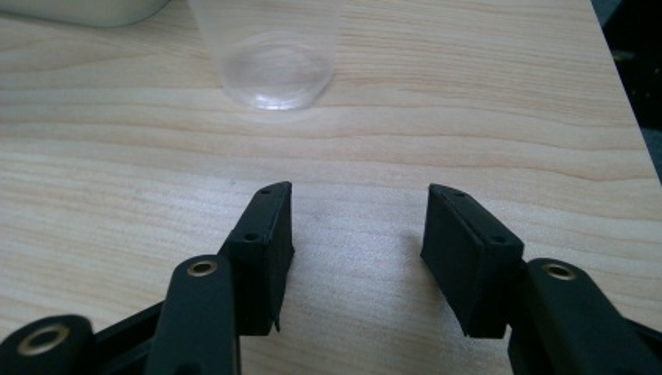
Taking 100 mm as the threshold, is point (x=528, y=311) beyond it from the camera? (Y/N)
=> N
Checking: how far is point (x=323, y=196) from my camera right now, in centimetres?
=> Its depth is about 12.1 cm.
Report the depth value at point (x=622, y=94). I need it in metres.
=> It's about 0.152 m away.
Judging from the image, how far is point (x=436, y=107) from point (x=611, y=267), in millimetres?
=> 84 mm or so.
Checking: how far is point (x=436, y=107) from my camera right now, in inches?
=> Somewhere near 5.7 in.
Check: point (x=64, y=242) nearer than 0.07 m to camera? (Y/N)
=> N
